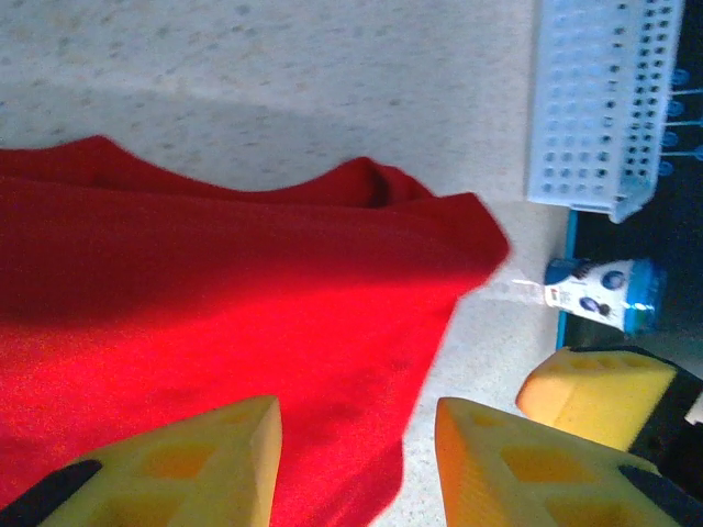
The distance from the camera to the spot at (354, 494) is 24.2 cm.
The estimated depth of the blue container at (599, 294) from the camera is 47.8 cm.
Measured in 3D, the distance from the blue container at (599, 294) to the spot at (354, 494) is 37.7 cm.
